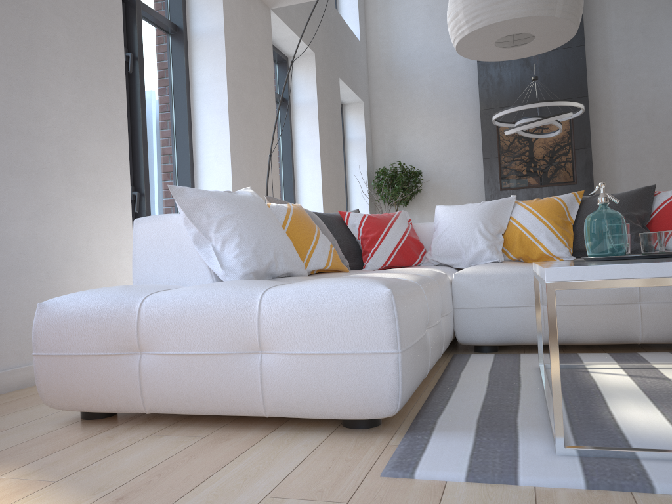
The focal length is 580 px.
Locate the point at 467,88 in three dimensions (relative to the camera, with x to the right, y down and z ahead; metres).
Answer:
(2.05, -2.56, 9.08)

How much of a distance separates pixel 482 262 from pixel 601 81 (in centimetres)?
649

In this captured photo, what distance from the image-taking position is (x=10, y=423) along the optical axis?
1.97 metres

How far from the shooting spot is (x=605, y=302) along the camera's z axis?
8.67 feet

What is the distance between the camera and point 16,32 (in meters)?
2.70

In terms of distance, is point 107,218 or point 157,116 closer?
point 107,218

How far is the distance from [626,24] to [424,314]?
8.33m

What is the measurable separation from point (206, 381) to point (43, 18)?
2.17m

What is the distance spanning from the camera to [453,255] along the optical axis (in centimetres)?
349

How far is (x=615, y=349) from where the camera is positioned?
9.17 feet

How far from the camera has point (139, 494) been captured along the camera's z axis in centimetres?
127

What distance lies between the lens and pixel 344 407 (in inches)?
63.7

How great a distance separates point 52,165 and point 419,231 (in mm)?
2192

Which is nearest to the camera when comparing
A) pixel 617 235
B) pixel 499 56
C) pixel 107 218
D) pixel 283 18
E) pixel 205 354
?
pixel 205 354

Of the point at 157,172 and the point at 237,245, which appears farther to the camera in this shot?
the point at 157,172

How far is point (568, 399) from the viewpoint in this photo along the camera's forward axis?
1837mm

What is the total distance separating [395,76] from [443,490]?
890cm

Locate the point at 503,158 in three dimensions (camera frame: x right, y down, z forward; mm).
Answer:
(2466, -1381, 8594)

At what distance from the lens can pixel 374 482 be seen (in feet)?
4.16

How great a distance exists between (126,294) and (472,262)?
7.00 feet

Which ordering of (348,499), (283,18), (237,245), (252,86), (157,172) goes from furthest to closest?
(283,18) > (252,86) > (157,172) > (237,245) > (348,499)

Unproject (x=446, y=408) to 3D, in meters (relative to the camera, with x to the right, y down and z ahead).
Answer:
(0.34, 0.49, 1.81)

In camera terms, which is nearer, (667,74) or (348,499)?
(348,499)
